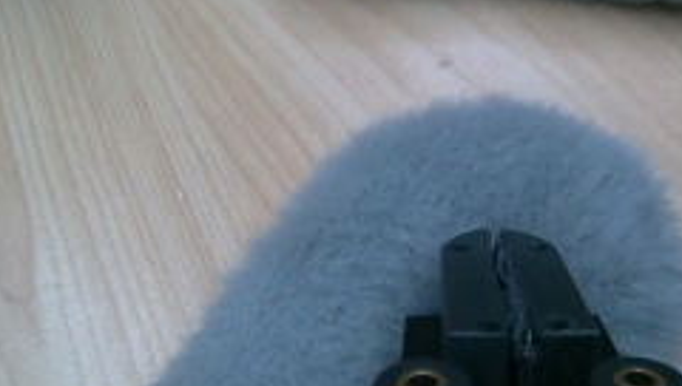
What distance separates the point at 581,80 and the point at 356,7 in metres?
0.064

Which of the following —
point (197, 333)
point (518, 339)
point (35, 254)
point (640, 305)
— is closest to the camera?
point (518, 339)

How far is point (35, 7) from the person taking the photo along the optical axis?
0.617ft

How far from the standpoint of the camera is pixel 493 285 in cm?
8.8

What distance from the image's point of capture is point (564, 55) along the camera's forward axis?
0.522ft

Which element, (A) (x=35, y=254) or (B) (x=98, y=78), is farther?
(B) (x=98, y=78)

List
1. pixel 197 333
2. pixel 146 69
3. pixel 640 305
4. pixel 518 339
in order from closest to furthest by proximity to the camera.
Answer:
pixel 518 339 → pixel 640 305 → pixel 197 333 → pixel 146 69

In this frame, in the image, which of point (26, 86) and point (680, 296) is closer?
point (680, 296)

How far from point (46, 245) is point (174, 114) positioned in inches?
1.66

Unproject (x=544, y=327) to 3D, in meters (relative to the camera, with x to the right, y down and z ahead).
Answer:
(0.025, 0.017, 0.073)

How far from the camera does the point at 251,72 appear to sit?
0.550 feet

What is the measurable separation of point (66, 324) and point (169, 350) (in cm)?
2.3

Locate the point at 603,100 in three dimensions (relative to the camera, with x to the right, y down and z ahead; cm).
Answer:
(6.7, -2.4, 15.0)

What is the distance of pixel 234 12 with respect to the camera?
0.588 feet

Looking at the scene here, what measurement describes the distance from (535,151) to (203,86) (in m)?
0.086

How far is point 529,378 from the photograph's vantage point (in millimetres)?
72

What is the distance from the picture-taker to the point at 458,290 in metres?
0.086

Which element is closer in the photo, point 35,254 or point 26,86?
point 35,254

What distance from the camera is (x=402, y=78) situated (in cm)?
16.1

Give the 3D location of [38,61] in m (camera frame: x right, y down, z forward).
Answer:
(-0.077, -0.034, 0.178)

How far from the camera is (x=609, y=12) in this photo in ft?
0.541

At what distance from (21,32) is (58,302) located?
0.082m

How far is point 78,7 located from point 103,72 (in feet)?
0.087
